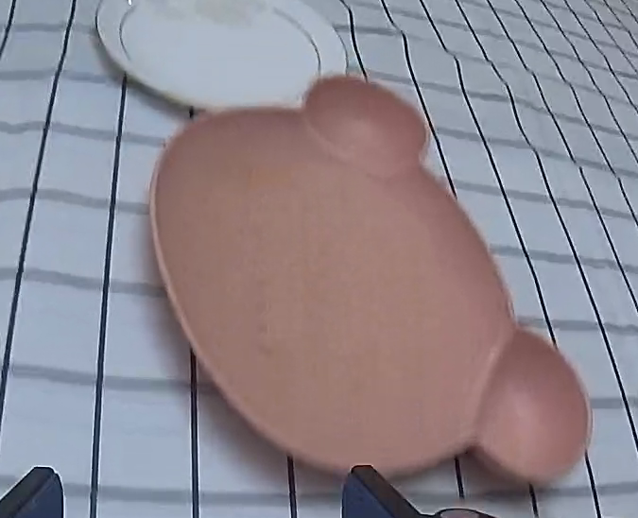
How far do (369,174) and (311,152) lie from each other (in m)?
0.033

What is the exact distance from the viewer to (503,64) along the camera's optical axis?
0.527 metres

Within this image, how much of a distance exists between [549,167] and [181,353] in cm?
29.2

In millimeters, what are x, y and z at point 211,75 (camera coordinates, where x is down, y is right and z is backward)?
(-109, -61, -404)

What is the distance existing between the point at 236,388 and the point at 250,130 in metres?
0.142

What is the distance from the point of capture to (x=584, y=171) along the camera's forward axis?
47.2cm

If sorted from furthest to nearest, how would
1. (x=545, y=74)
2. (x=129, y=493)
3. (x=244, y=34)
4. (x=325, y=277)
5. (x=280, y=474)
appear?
1. (x=545, y=74)
2. (x=244, y=34)
3. (x=325, y=277)
4. (x=280, y=474)
5. (x=129, y=493)

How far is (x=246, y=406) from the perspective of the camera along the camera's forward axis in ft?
0.826

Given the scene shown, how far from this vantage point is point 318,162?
1.200 feet

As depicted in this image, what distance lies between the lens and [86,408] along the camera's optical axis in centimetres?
25.9

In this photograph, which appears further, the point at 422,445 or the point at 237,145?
the point at 237,145

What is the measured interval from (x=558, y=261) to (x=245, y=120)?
198mm

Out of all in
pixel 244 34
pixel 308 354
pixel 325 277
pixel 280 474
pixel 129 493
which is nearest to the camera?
pixel 129 493

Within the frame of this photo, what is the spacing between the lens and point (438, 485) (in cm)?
28.7

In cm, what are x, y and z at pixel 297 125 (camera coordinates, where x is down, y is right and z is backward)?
(-6.9, -1.0, -36.3)

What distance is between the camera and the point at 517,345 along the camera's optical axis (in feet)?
1.034

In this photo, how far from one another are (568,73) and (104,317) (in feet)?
1.463

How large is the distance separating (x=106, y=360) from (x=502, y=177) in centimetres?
27.3

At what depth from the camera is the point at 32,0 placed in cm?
40.6

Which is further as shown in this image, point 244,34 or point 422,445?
point 244,34

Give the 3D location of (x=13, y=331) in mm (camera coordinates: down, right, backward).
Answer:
(29, -124, -268)

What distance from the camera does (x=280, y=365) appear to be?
0.971ft
